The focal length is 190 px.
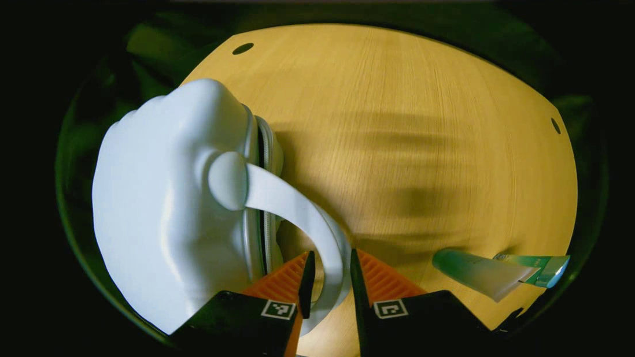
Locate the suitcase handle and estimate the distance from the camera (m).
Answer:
(303, 210), 0.120 m

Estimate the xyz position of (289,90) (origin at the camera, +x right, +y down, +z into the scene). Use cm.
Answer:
(-4.4, -14.8, 24.5)

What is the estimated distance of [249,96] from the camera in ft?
0.843

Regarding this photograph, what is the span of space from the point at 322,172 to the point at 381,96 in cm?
14.5

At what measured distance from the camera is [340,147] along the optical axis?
20.9 cm

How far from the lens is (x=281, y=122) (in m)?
0.231

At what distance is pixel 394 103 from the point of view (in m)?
0.212

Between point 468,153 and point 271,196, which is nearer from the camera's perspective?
point 271,196

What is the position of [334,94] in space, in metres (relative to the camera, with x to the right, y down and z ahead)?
(0.021, -0.131, 0.230)

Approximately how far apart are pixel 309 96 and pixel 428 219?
233 millimetres

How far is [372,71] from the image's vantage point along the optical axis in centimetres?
23.2

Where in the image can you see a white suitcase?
[158, 210]

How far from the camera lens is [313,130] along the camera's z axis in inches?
8.67

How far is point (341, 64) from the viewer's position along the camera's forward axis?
246 millimetres

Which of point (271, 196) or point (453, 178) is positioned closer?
point (271, 196)

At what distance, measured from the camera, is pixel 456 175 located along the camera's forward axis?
17.3cm

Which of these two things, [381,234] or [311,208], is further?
[381,234]

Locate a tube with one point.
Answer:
(482, 271)

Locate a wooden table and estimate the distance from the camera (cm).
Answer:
[413,112], 20.3 cm

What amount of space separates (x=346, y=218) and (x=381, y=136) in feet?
0.377

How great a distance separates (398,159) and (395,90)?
0.398ft
